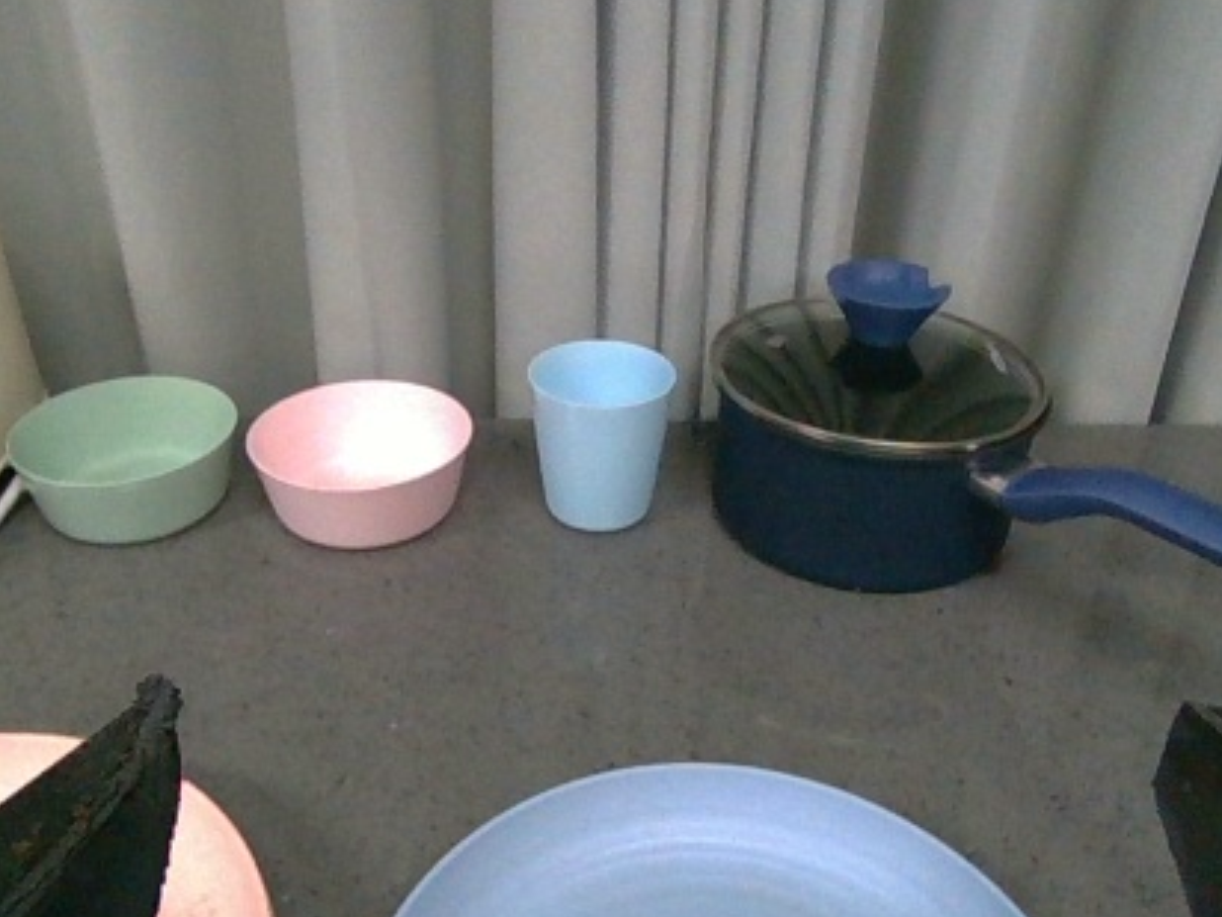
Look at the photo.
Operator: I'd like to know the width of the light blue cup at <585, 494>.
1. 1.4 inches
2. 2.5 inches
3. 0.8 inches
4. 4.4 inches
Robot: 2
Operator: Who's closer to the camera, the pink bowl at <357, 458> or the dark blue saucepan at <876, 470>?
1. the dark blue saucepan
2. the pink bowl
Robot: 1
Operator: Sanity check: how long is the light blue cup at <585, 494> really?
1. 2.4 inches
2. 4.1 inches
Robot: 2
Operator: dist the pink bowl at <357, 458> to the light blue cup at <585, 494>?
1. 11.1 inches
2. 5.4 inches
3. 1.3 inches
4. 2.6 inches
Robot: 2
Operator: From where this photo was taken, how far away is the light blue cup at <585, 494>?
1. 38.4 inches
2. 14.8 inches
3. 23.8 inches
Robot: 3
